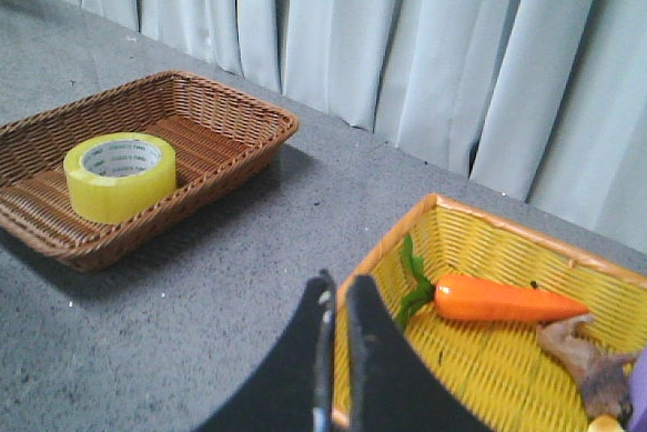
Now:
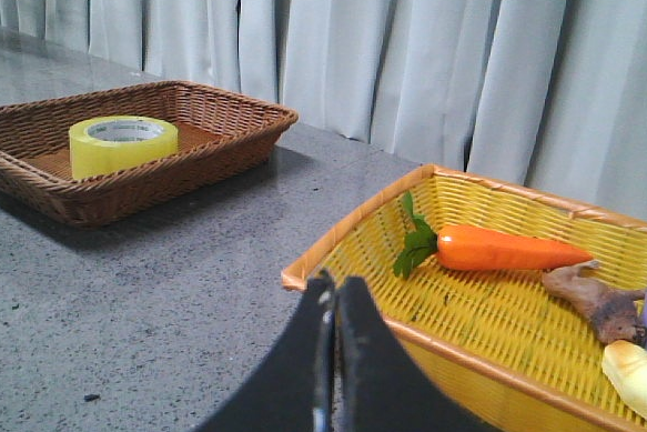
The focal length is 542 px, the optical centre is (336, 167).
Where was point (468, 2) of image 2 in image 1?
[482, 6]
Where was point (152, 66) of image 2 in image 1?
[149, 28]
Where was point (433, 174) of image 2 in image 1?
[435, 206]
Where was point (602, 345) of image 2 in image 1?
[587, 417]
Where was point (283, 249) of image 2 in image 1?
[282, 290]
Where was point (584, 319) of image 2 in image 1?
[573, 380]
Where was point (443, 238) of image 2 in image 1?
[441, 288]
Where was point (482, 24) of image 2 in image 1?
[495, 31]
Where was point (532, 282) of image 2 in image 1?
[526, 331]
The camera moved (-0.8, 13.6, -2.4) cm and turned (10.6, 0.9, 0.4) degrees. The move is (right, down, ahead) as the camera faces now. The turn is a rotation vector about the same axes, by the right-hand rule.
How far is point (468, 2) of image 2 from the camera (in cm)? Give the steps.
In image 1: (482, 6)
Lens distortion: small
Without the rotation = (482, 6) rotated by (-10.6, -0.9, -0.4) degrees = (467, 110)
Disparity in y = 110 - 2 = 108 px
Pixels from centre = 110 - 167 = -57 px
Depth = (focal length * move down - pixels from centre * move ahead) / disparity = (542 * 13.6 - (-57) * (-2.4)) / 108 = (7371.2 - 136.8) / 108 = 7234.4 / 108 = 67.0 cm
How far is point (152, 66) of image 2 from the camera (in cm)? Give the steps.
In image 1: (149, 28)
Lens distortion: small
Without the rotation = (149, 28) rotated by (-10.6, -0.9, -0.4) degrees = (144, 132)
Disparity in y = 132 - 66 = 66 px
Pixels from centre = 132 - 167 = -35 px
Depth = (focal length * move down - pixels from centre * move ahead) / disparity = (542 * 13.6 - (-35) * (-2.4)) / 66 = (7371.2 - 84) / 66 = 7287.2 / 66 = 110.4 cm
